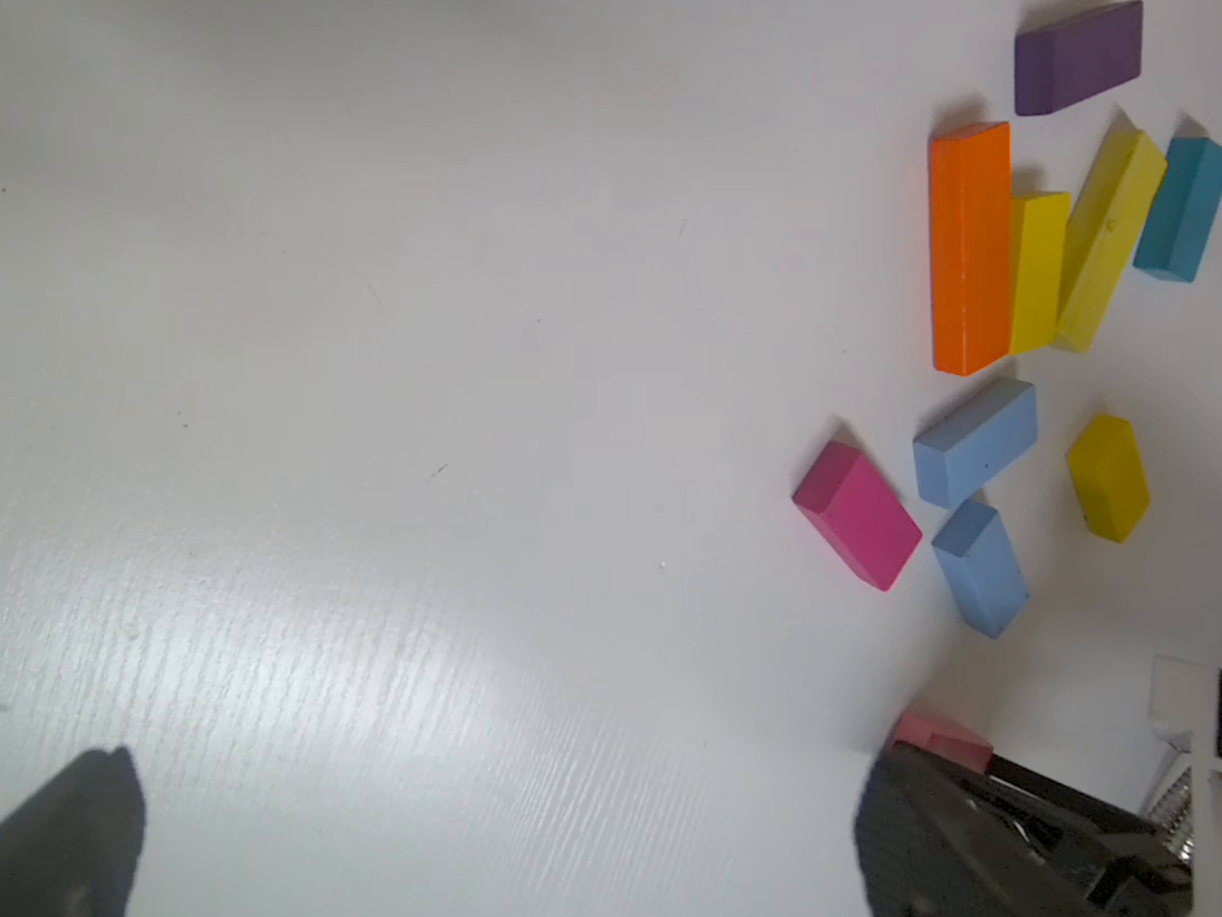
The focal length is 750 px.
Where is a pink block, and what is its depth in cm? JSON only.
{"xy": [849, 502], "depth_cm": 28.5}
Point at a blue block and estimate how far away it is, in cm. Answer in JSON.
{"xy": [1198, 163], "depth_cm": 34.8}
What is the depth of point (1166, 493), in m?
0.428
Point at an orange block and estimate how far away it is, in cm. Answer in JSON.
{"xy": [967, 158], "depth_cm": 27.7}
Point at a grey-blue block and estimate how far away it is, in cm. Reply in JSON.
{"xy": [975, 553], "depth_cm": 33.1}
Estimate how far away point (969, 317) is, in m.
0.295
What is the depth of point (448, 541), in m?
0.228
